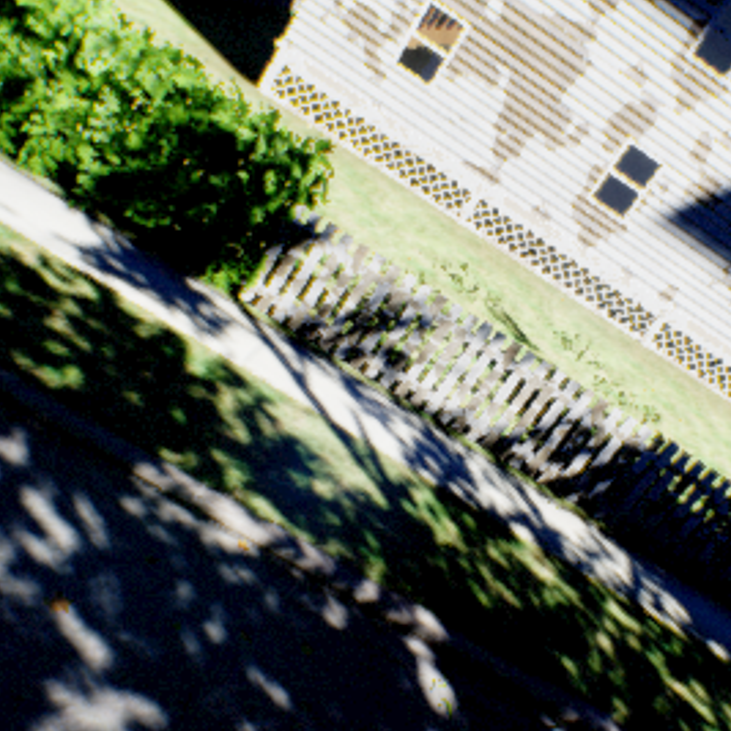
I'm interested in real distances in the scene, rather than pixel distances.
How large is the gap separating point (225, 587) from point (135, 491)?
3.11ft

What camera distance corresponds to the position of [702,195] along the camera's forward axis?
18.0 meters

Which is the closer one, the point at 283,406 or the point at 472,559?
the point at 472,559

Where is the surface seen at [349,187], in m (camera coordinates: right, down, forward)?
(-0.18, -3.34, 16.60)

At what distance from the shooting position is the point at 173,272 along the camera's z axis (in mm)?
9247

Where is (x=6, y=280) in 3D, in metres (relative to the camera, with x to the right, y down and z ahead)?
(-2.78, -0.68, 7.47)

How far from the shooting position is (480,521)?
27.0ft

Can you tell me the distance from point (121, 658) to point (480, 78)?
15.5 metres

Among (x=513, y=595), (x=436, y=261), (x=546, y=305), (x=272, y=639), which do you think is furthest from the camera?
(x=546, y=305)

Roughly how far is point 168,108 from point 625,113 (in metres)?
11.8

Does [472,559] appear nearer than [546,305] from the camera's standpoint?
Yes

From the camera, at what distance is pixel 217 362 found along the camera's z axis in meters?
8.15

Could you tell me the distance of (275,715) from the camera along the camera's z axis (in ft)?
17.2

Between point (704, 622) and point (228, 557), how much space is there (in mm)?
5525

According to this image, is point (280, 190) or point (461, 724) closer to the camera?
point (461, 724)

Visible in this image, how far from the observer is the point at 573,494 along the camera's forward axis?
9794 millimetres

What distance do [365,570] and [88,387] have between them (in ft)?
8.04

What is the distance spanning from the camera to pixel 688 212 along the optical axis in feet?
59.7

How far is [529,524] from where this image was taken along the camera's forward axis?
28.7 feet

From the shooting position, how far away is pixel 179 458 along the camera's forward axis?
666cm

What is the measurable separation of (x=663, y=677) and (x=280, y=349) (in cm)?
483

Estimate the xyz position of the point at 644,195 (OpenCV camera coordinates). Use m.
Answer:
(6.11, -3.68, 18.23)

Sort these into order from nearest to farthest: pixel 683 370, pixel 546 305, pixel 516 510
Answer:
pixel 516 510
pixel 546 305
pixel 683 370
